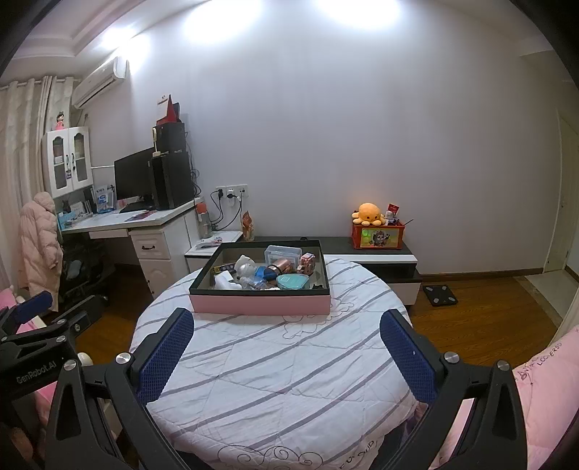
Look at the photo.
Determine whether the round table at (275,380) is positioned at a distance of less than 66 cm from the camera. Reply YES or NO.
YES
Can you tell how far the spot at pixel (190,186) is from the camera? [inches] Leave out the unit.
57.8
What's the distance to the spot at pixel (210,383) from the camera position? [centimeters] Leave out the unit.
27.6
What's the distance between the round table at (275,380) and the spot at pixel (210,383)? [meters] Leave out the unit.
0.099
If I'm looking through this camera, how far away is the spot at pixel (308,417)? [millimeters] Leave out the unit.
223
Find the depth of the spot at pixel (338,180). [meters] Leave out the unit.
1.423
